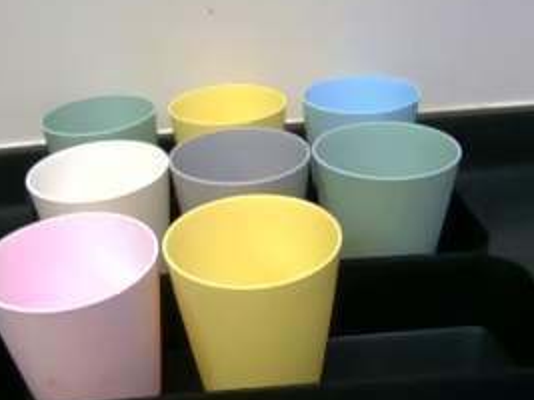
Taking the black tray @ (455, 341) as reference, the pink cup @ (69, 279) appears on the left side in the photo.
The side of the image the black tray @ (455, 341) must move toward to reach the yellow cup @ (255, 243) is the left.
Toward the yellow cup @ (255, 243), the black tray @ (455, 341) must move in the image in this vertical direction: up.
The vertical direction in the picture that takes the black tray @ (455, 341) to the pink cup @ (69, 279) is up.
